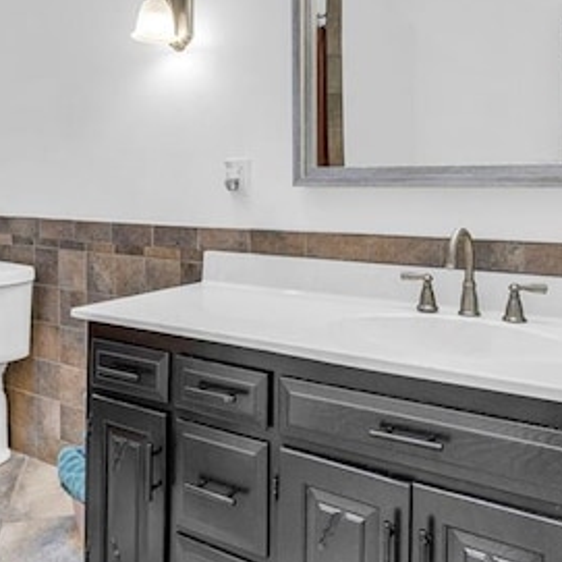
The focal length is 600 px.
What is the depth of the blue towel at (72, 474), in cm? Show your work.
Endpoints: (77, 444), (77, 502)
Actual span ≈ 18.9 cm
Span in the image = 502 - 444 = 58 px
Depth = focal length × actual span / span in the image = 600 × 18.9 / 58 = 195.5 cm
